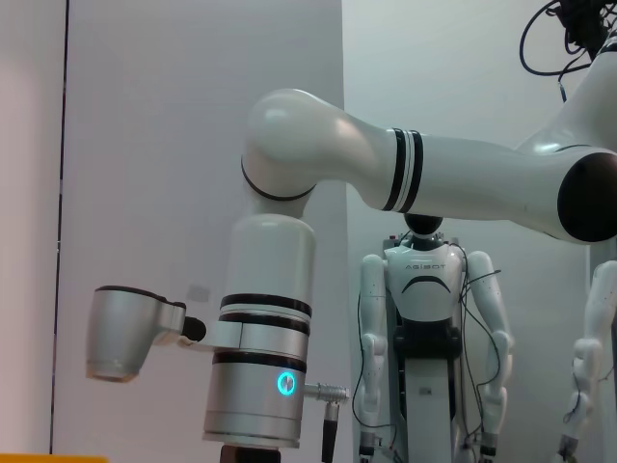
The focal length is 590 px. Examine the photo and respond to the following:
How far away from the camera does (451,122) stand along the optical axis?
278.0 centimetres

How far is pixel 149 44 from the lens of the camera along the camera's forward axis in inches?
33.36

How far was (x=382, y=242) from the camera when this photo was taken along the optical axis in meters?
2.764

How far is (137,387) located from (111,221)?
230mm

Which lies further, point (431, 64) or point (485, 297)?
point (431, 64)

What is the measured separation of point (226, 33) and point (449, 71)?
218.5 centimetres

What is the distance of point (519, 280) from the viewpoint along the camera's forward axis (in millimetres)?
2771

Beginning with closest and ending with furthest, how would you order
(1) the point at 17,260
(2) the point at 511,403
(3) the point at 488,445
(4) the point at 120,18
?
(1) the point at 17,260 → (4) the point at 120,18 → (3) the point at 488,445 → (2) the point at 511,403

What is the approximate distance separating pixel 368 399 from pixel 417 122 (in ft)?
4.301

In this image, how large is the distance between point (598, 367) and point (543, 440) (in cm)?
63.0

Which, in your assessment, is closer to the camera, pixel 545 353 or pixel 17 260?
pixel 17 260

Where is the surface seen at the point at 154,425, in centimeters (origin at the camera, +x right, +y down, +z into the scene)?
(-19.5, 25.4, 78.4)

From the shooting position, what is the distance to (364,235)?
279.0 centimetres

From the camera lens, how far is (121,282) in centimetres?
81.4

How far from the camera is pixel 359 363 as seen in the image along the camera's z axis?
97.51 inches

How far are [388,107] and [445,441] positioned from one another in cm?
152.6

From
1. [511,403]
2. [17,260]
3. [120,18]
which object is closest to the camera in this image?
[17,260]

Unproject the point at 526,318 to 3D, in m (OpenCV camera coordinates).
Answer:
(1.048, 0.395, 2.760)

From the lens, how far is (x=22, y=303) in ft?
2.502

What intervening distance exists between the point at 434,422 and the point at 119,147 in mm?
2051

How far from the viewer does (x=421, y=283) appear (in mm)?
2304

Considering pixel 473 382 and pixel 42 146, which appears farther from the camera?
pixel 473 382

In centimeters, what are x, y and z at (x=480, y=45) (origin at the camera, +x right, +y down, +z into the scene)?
(84.3, -89.1, 279.7)
